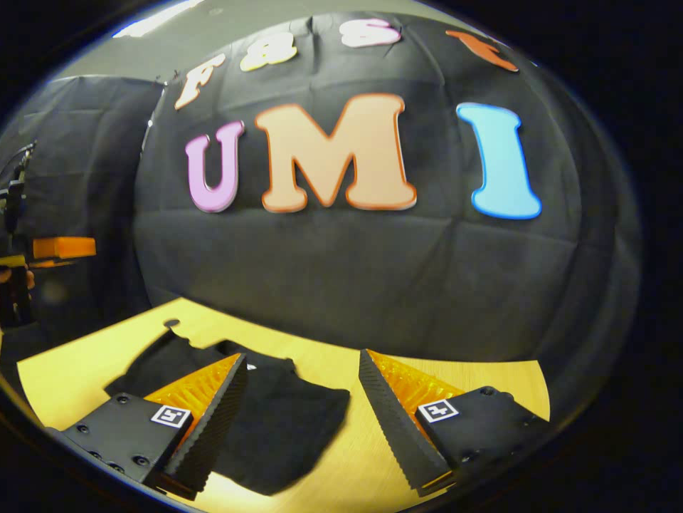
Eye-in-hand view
Between point column 203, row 378 and point column 171, row 192, which is nearer the lens?
point column 203, row 378

Determine whether point column 410, row 256 is positioned farther from the camera than point column 142, row 239.
nope

How far into the scene is point column 404, row 146, counting from the camera, in mm? Just the number.
423

Point column 126, row 144 is how far from the camera, in mm? Just the number.
650

What's the distance to point column 278, row 291 from the camera position, in mm? Just the number.
571

Length of the straight line joining point column 404, row 146 and point column 410, row 256, in mm? Just the number.
256

